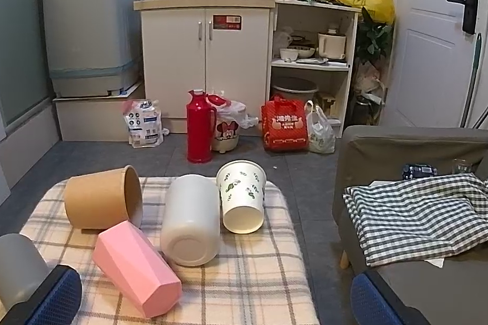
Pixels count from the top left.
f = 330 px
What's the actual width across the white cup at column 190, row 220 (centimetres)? 6.7 cm.
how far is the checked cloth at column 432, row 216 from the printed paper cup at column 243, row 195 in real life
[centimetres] 59.9 cm.
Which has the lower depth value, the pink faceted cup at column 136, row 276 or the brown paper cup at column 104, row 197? The pink faceted cup.
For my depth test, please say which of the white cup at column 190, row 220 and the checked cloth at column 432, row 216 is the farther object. The checked cloth.
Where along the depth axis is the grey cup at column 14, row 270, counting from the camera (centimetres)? 27.5 cm.
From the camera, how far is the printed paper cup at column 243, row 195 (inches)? 16.3 in.
